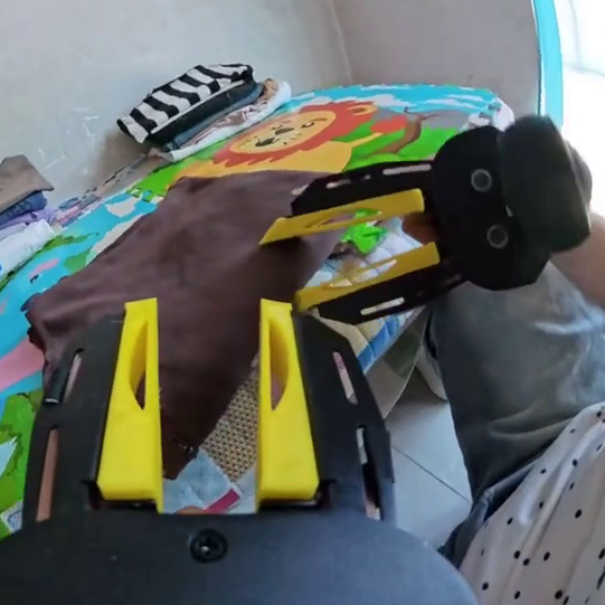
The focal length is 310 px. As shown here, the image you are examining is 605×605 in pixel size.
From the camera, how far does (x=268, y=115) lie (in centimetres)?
104.2

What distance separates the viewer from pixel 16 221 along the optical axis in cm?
62.9

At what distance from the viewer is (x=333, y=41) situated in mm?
1729

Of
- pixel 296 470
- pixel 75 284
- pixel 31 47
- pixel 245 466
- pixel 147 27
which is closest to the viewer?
pixel 296 470

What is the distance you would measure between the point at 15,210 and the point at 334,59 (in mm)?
2141

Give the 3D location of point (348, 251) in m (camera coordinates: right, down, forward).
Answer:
(0.058, -0.063, 0.389)

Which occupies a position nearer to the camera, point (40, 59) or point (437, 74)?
point (40, 59)

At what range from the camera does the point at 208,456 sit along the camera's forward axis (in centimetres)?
27.8

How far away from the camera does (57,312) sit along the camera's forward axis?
0.321 m

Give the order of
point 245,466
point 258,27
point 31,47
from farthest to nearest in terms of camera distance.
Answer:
point 258,27 > point 31,47 > point 245,466

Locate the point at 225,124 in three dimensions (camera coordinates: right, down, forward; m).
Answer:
(-0.236, -0.610, 0.948)

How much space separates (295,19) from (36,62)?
58.36 inches

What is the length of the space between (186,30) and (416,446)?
74.79 inches

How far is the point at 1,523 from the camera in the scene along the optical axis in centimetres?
17.2

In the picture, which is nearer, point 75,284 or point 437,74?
point 75,284

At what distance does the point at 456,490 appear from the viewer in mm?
779

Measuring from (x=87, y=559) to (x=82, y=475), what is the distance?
2.2cm

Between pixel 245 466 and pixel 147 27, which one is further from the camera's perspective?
pixel 147 27

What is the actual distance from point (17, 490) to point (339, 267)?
1.472 ft

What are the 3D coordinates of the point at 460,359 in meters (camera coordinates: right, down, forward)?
(0.282, 0.098, 0.527)

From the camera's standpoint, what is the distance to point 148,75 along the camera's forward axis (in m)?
1.036

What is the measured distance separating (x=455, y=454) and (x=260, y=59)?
1.968 m

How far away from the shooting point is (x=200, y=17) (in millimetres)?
1068
